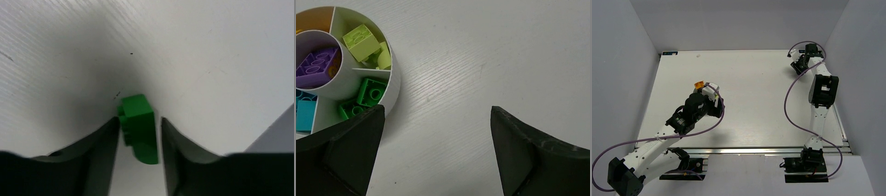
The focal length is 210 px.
### Which way should the end effector shift to line up with the purple brick @ 314,65, left or right?
left

### Which way should the end effector shift to line up with the round white bowl @ 395,81, left or right?
left

### how much further forward from the fingertips to the purple brick @ 314,65
Measure in cm. A rough figure will do.
7 centimetres

### How far ahead of the fingertips, along the approach axis, is the round white bowl @ 395,81? Measure in cm. A rough figure will do.
9 centimetres

